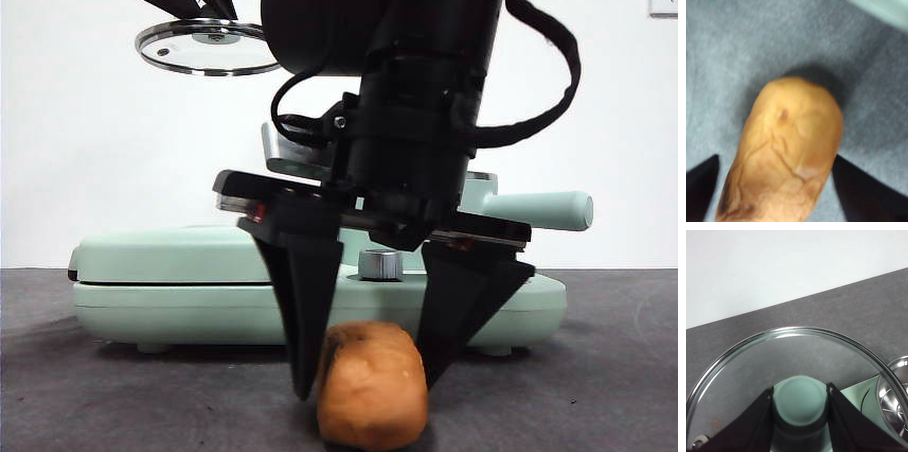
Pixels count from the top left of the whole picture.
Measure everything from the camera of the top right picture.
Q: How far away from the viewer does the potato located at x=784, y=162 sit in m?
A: 0.10 m.
